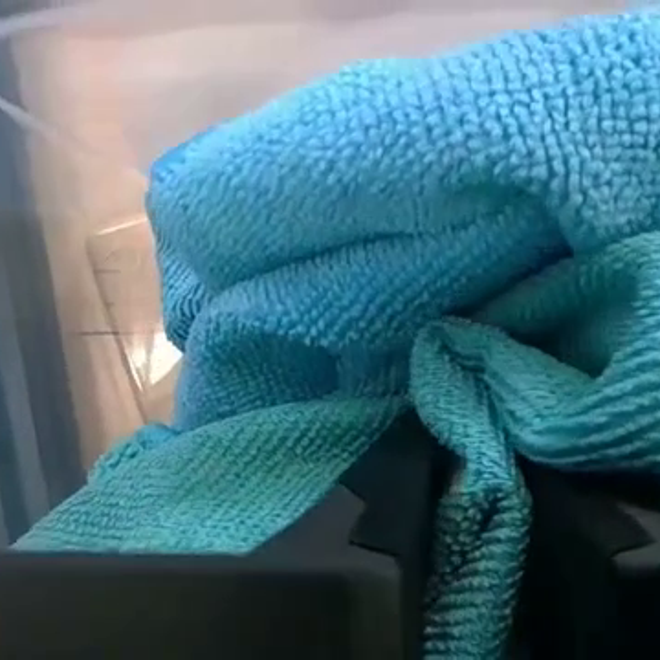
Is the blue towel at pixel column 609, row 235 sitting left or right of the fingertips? The blue towel at pixel column 609, row 235? right.
